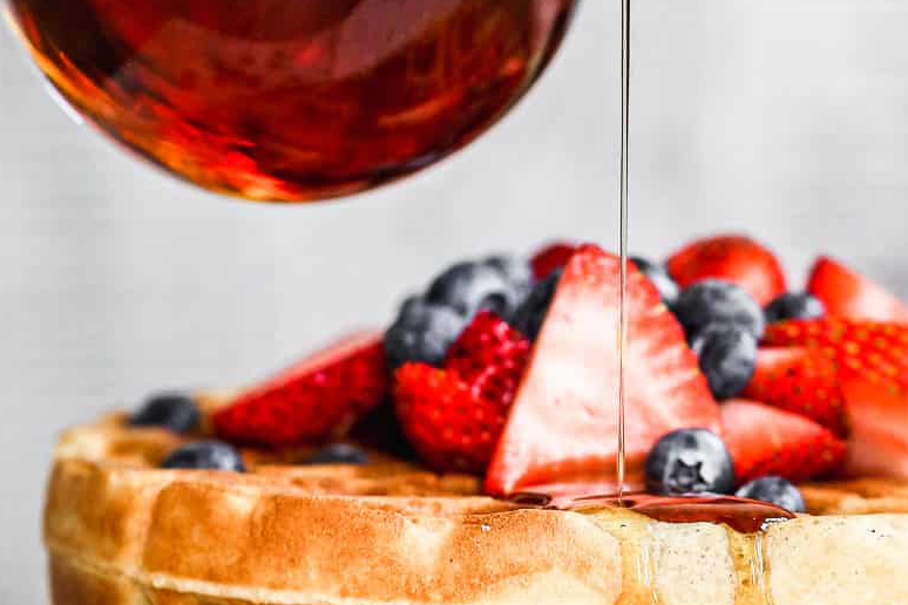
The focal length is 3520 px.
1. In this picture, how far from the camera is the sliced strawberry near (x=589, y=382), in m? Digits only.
0.542
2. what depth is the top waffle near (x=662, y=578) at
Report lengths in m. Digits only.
0.493
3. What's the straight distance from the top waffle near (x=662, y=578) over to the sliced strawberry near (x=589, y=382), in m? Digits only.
0.057
